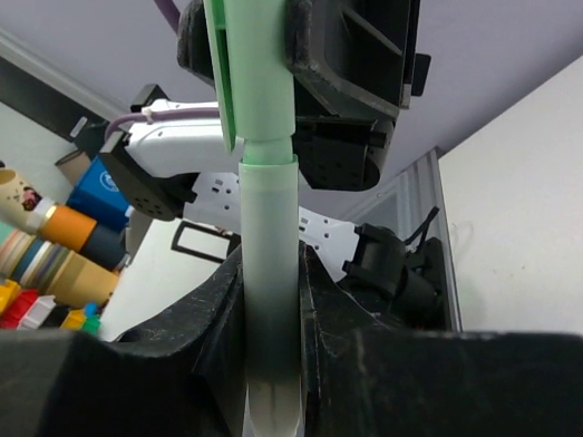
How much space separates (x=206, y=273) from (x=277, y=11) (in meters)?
2.065

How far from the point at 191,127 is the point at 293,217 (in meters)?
0.290

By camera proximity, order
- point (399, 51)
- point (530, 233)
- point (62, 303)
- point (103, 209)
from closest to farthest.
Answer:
point (399, 51) < point (530, 233) < point (62, 303) < point (103, 209)

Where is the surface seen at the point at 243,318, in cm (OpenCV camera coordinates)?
(-1.2, 2.4, 10.8)

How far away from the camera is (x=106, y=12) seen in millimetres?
642

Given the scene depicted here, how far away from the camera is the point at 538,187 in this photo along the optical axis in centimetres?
52.6

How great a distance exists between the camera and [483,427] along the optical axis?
30mm

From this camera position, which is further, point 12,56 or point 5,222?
point 5,222

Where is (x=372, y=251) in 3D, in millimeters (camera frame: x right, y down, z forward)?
(93, 37, 503)

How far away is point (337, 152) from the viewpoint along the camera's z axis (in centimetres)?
27.9

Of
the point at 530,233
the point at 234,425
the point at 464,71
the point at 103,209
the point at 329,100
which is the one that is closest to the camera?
the point at 234,425

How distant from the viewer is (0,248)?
218.3 centimetres

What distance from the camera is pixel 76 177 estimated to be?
268.7 centimetres

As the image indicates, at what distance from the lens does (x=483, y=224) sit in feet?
1.882

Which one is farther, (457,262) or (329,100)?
(457,262)

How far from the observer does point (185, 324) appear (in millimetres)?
81

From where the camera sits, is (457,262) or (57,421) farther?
(457,262)

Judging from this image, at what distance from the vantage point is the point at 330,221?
0.506m

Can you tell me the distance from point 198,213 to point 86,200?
93.99 inches

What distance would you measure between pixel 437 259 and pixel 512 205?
11.7 centimetres

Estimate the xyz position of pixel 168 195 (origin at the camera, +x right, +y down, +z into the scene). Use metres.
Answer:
(-0.127, -0.024, 0.455)

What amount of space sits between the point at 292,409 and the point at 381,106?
0.094 meters

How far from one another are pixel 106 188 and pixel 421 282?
8.053ft
